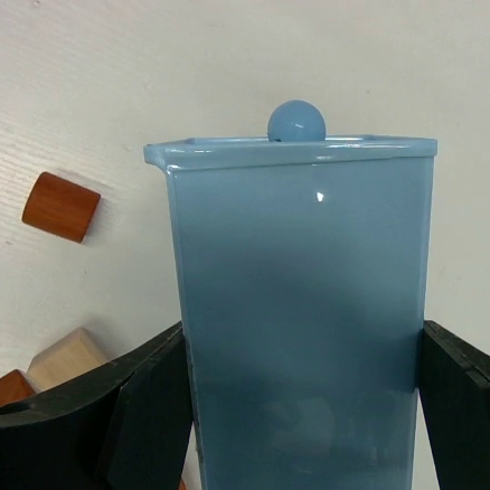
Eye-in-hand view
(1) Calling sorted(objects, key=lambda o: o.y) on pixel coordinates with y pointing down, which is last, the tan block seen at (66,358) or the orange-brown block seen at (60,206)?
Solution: the tan block
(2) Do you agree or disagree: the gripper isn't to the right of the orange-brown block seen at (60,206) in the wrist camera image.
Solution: disagree
